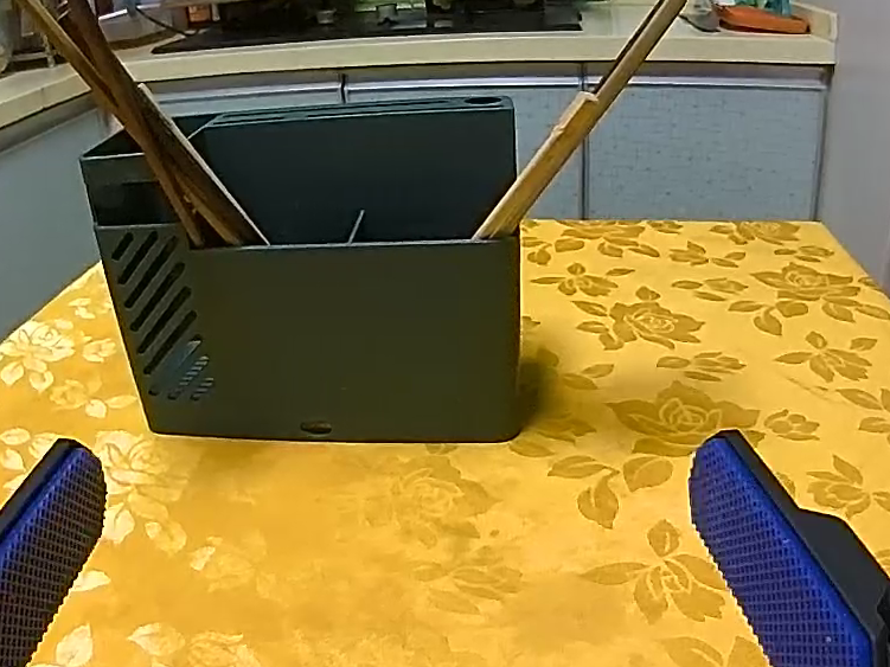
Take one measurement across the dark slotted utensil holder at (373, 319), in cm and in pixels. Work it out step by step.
Actual span ~ 17.3 cm
Edge pixels: (296, 109), (310, 438)
Span in pixels = sqrt((310 - 296)**2 + (438 - 109)**2) = 329 px
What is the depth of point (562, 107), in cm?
105.0
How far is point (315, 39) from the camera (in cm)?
115.4
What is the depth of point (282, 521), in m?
0.324
